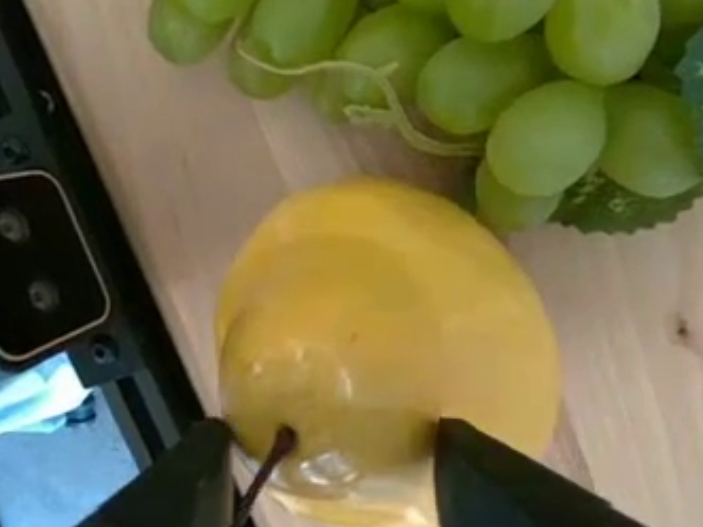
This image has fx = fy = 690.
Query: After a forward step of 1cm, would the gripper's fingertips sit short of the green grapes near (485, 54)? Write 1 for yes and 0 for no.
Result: 1
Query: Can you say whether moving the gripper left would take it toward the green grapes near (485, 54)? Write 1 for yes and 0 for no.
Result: 0
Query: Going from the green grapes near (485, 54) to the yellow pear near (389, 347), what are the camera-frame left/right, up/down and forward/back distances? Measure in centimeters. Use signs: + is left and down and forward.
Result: 1.6, 4.9, 0.0
